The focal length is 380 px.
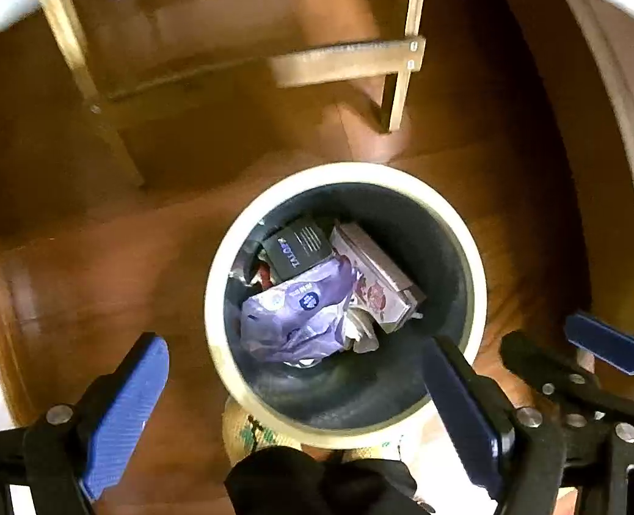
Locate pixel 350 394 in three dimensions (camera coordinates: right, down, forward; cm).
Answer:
(3.9, 15.1, 39.7)

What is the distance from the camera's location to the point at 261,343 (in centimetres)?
36.4

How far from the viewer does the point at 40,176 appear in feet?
1.534

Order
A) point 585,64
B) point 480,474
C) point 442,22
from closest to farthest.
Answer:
point 480,474 → point 585,64 → point 442,22

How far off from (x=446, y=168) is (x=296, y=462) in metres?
0.493

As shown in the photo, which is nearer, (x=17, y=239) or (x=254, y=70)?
(x=254, y=70)

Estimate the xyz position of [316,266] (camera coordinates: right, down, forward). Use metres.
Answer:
(0.000, 0.011, 0.439)

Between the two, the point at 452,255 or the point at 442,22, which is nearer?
the point at 452,255

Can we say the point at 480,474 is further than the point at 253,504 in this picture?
No

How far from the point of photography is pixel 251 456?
0.468 meters

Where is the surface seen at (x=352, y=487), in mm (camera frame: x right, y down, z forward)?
(51, 303, 431)

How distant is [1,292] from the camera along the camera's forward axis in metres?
0.436

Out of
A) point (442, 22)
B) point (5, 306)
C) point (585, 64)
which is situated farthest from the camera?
point (442, 22)

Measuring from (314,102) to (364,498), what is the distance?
558mm

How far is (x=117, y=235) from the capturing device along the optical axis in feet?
1.617

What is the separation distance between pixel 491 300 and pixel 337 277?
0.318m

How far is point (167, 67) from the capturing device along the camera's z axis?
0.505 m

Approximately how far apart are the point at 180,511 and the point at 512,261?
72.2 cm

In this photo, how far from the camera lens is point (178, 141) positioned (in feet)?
1.663

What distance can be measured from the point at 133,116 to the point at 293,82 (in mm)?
187

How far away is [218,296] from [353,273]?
0.614ft

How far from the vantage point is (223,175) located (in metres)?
0.518

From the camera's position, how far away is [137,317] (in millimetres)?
500
